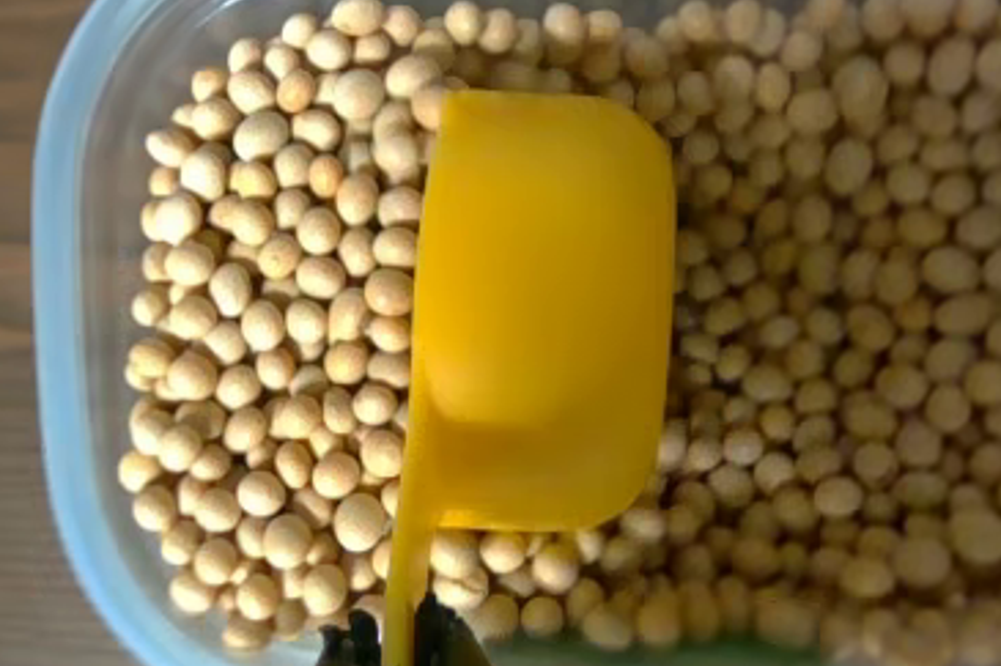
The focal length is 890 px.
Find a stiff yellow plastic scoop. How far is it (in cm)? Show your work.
Location: (541, 297)
Edges: (413, 391), (662, 413)
Span in pixels = sqrt((662 - 413)**2 + (413 - 391)**2) = 250 px
Physical span ~ 3.2 cm
Distance from the camera = focal length * physical span / span in pixels = 890 * 3.2 / 250 = 11.4 cm
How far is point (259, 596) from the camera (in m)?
0.13
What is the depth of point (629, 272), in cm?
10.9
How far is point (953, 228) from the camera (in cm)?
12.4
